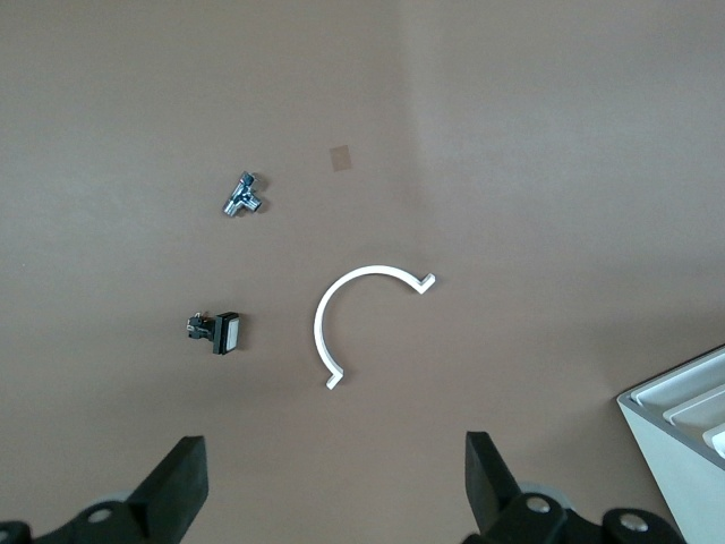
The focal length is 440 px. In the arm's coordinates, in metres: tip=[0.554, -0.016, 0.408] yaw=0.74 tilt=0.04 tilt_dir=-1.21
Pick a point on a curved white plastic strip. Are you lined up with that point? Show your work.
Curved white plastic strip: at (421, 286)
Going straight down, the gripper lands at: (363, 284)
Gap right in the image ≈ 0.074 m
Gap up in the image ≈ -0.002 m
Image right, in the arm's axes = (cos(yaw), sin(yaw)) = (cos(0.74), sin(0.74)) = (0.738, 0.674)
Image up, in the arm's axes = (-sin(yaw), cos(yaw)) = (-0.674, 0.738)
Move = gap right × image right + gap up × image up = 0.074 × (0.738, 0.674) + (-0.002) × (-0.674, 0.738) = (0.056, 0.048) m
Goal = tip + move = (0.554, -0.016) + (0.056, 0.048) = (0.610, 0.032) m
Distance to move = √(0.056² + 0.048²) = 0.074 m
Lined up (within 0.02 m)? 0.074 ≥ 0.02, so no
